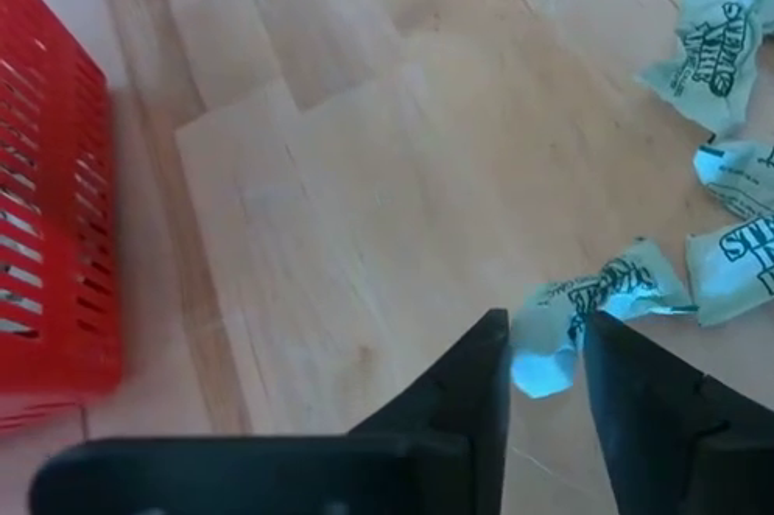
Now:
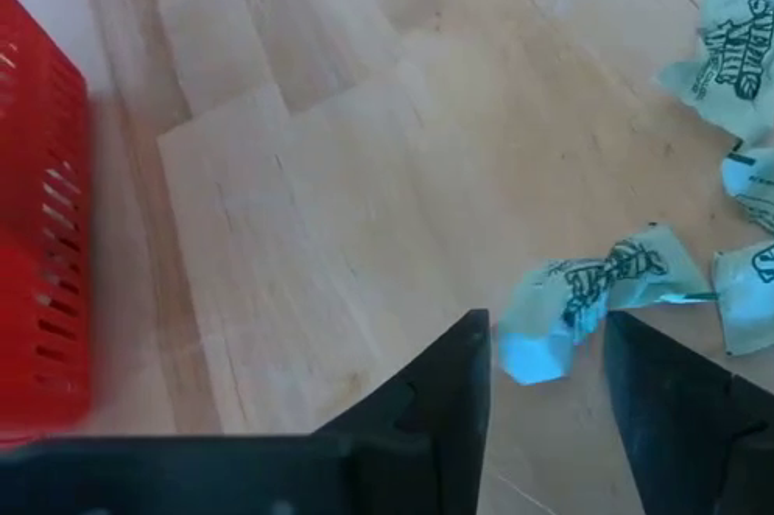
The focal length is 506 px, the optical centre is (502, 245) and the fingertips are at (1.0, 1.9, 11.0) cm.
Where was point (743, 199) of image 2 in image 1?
[714, 187]
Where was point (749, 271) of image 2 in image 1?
[717, 251]
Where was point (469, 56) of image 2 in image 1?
[466, 56]
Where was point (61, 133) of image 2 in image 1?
[87, 126]
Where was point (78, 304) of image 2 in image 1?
[108, 283]
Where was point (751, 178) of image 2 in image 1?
[721, 168]
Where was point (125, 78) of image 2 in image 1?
[141, 73]
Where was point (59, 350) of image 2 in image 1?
[94, 325]
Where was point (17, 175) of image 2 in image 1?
[53, 167]
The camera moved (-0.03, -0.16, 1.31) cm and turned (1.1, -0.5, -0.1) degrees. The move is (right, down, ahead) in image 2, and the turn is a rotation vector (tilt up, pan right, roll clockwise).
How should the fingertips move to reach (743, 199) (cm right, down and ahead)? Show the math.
Same point in image 1: (714, 187)
Lens distortion: small
Corrected for the turn = (714, 187) rotated by (-1.1, 0.5, 0.1) degrees = (719, 197)
Disparity in x = 719 - 743 = -24 px
Pixels from centre = 719 - 502 = 217 px
Depth = (focal length × move right - pixels from centre × move ahead) / disparity = (506 × (-0.03) - 217 × 1.31) / (-24) = (-15.18 - 284.27) / (-24) = -299.45 / (-24) = 12.5 cm
Right of the camera = (x - centre x) × depth / focal length = (743 - 502) × 12.5 / 506 = 6.0 cm
Down from the camera = (y - centre y) × depth / focal length = (199 - 245) × 12.5 / 506 = -1.1 cm
From the fingertips = (right, down, depth) - fingertips = (6.0, -1.1, 12.5) - (1.0, 1.9, 11.0) = (5.0, -3.0, 1.5) cm
If I closed now, would that point be between the fingertips? no
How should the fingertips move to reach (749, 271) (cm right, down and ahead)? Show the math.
Same point in image 1: (717, 251)
Lens distortion: small
Corrected for the turn = (717, 251) rotated by (-1.1, 0.5, 0.1) degrees = (722, 261)
Disparity in x = 722 - 749 = -27 px
Pixels from centre = 722 - 502 = 220 px
Depth = (focal length × move right - pixels from centre × move ahead) / disparity = (506 × (-0.03) - 220 × 1.31) / (-27) = (-15.18 - 288.2) / (-27) = -303.38 / (-27) = 11.2 cm
Right of the camera = (x - centre x) × depth / focal length = (749 - 502) × 11.2 / 506 = 5.5 cm
Down from the camera = (y - centre y) × depth / focal length = (271 - 245) × 11.2 / 506 = 0.6 cm
From the fingertips = (right, down, depth) - fingertips = (5.5, 0.6, 11.2) - (1.0, 1.9, 11.0) = (4.5, -1.3, 0.2) cm
If I closed now, would that point be between the fingertips? maybe
